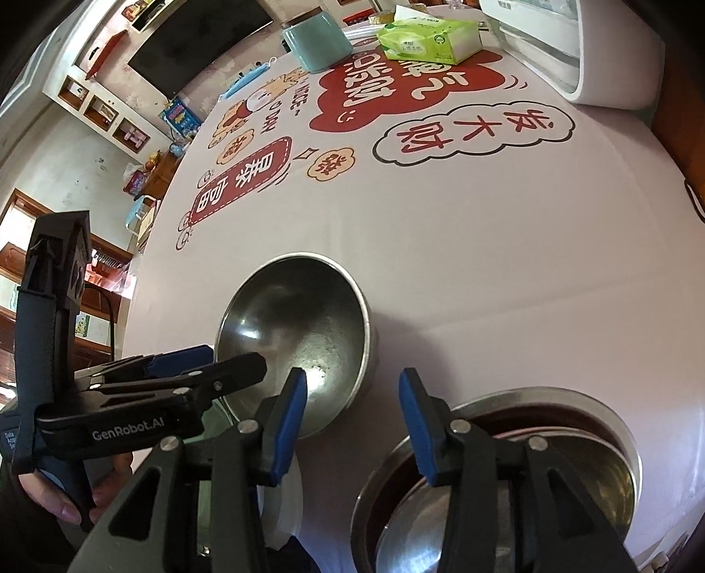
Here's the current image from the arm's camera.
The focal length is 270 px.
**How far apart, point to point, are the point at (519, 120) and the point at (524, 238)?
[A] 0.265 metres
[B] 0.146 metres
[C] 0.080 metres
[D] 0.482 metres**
[B] 0.146 metres

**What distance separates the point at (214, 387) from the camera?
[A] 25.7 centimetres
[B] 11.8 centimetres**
[B] 11.8 centimetres

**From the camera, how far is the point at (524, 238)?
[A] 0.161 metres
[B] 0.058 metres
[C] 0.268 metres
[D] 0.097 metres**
[A] 0.161 metres

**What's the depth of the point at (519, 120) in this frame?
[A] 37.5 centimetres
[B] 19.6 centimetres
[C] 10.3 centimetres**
[B] 19.6 centimetres

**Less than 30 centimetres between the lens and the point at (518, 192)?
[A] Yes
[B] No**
[A] Yes

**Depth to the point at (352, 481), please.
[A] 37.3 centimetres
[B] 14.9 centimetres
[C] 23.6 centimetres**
[B] 14.9 centimetres

